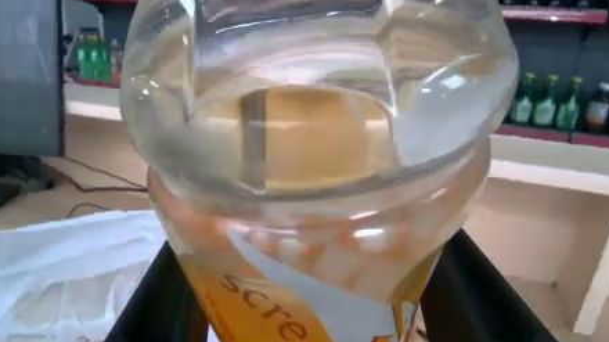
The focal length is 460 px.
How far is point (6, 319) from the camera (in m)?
0.448
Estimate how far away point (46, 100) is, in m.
0.619
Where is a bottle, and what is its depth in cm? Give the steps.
Pixel: (601, 103)
Edge pixels: (593, 131), (605, 83)
Size in the image = √((605 - 593)² + (131 - 83)²) = 49 px
Real size ≈ 18.8 cm
Depth = focal length · real size / size in the image = 460 · 18.8 / 49 = 176.5 cm
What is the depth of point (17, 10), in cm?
59.8
